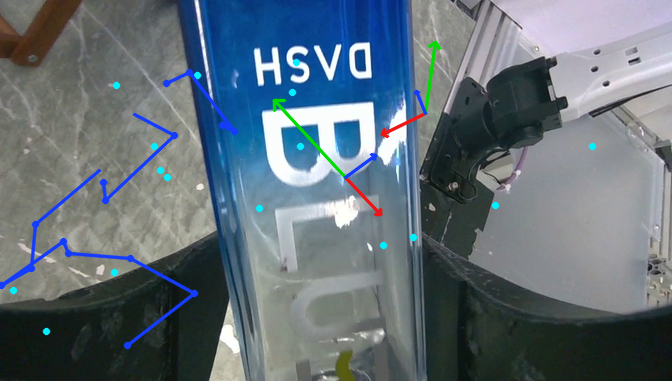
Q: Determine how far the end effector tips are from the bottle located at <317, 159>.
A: roughly 6.2 cm
